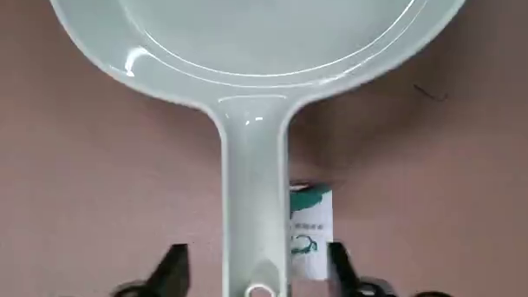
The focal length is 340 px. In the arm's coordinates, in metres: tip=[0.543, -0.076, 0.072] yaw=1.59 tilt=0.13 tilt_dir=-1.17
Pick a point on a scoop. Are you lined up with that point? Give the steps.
Scoop: pixel (244, 26)
Going straight down, the gripper lands at: (260, 258)
Error right in the image ~ -0.019 m
Error up in the image ~ 0.113 m
Image right, in the arm's axes = (cos(yaw), sin(yaw)) = (cos(1.59), sin(1.59)) = (-0.019, 1.000)
Image up, in the arm's axes = (-sin(yaw), cos(yaw)) = (-1.000, -0.019)
Move = error right * image right + error up * image up = -0.019 * (-0.019, 1.000) + 0.113 * (-1.000, -0.019) = (-0.113, -0.021) m
Goal = tip + move = (0.543, -0.076) + (-0.113, -0.021) = (0.430, -0.097) m
Distance to move = sqrt((-0.113)**2 + (-0.021)**2) = 0.115 m
Lined up (within 0.02 m)? 0.115 >= 0.02, so no
